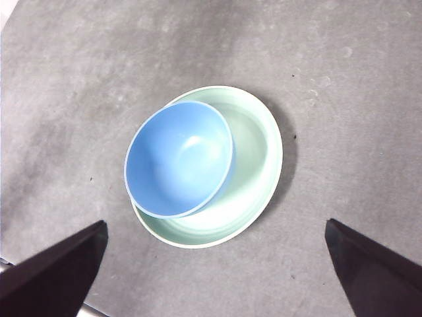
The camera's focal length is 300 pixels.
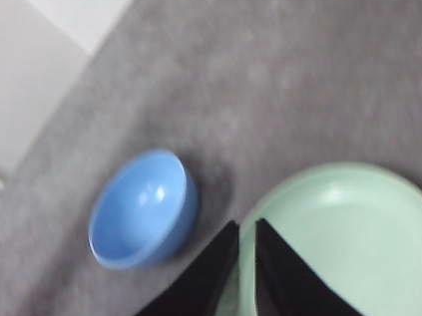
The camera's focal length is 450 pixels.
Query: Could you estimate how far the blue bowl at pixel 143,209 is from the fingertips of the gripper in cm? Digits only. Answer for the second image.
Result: 44.6
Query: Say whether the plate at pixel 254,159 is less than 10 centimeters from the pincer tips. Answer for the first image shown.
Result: no
